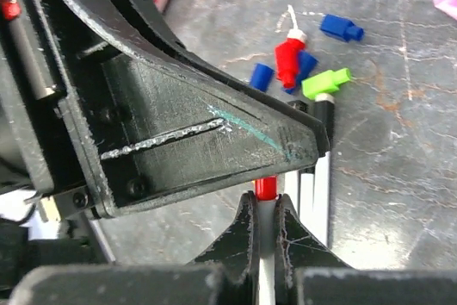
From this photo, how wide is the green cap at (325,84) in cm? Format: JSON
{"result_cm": 1.5}
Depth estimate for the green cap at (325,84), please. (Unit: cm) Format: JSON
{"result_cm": 23.8}
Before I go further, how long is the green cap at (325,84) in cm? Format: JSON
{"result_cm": 3.7}
